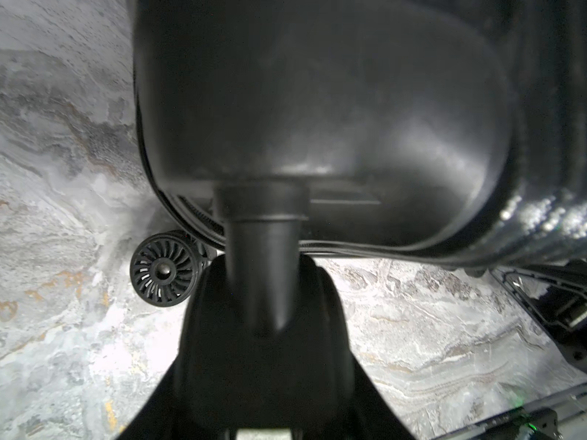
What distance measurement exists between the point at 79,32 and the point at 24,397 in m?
0.277

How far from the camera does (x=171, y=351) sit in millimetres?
219

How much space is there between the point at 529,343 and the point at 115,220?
2.187ft

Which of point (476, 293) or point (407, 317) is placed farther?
point (476, 293)

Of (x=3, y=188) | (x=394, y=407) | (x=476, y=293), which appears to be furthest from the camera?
(x=476, y=293)

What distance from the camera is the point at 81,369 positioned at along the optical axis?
7.39 inches

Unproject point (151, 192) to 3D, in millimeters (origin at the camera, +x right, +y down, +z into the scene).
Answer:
(-130, -24, 211)

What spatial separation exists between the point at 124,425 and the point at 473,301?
18.76 inches

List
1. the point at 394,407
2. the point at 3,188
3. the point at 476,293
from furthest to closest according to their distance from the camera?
the point at 476,293, the point at 394,407, the point at 3,188

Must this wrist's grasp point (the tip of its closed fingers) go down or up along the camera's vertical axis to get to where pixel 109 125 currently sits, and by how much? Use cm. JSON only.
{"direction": "up", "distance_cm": 12.4}

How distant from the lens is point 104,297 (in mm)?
195

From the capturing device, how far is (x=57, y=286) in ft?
0.590

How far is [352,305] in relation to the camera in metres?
0.314

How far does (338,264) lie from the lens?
304 mm

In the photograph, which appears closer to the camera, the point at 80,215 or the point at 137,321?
the point at 80,215

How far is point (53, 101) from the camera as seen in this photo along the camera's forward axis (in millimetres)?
177

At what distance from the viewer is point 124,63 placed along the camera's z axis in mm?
199

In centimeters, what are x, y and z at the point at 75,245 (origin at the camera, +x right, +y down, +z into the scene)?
(-18.0, 2.0, 18.5)

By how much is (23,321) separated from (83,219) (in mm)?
82

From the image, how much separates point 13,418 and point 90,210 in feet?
0.509

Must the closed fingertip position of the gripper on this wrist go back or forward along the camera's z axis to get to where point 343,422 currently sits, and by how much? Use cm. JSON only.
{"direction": "back", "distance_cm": 3.8}

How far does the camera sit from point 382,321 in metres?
0.335

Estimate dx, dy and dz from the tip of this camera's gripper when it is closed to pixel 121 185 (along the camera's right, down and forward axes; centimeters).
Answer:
(-14.1, -7.5, 10.3)

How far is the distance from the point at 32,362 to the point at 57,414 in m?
0.045

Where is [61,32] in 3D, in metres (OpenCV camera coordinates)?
(-0.192, -0.145, 0.178)

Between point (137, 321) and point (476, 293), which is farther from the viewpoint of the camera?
point (476, 293)

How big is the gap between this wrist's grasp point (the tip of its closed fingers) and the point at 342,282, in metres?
0.223
